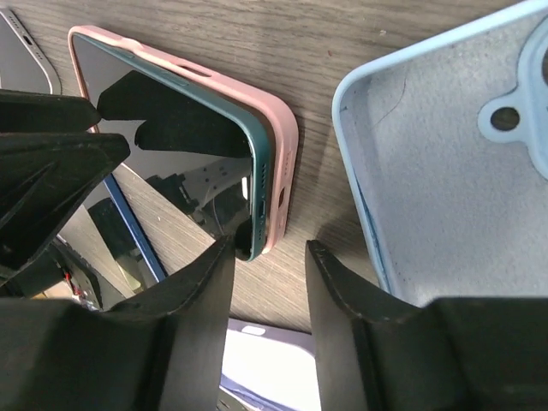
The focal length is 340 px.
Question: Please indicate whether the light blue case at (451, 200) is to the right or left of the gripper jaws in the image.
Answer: right

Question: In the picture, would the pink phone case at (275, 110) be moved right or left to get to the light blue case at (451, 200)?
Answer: right

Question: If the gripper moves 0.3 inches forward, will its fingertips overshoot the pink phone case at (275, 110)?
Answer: no

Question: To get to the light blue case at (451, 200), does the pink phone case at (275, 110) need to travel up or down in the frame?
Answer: down

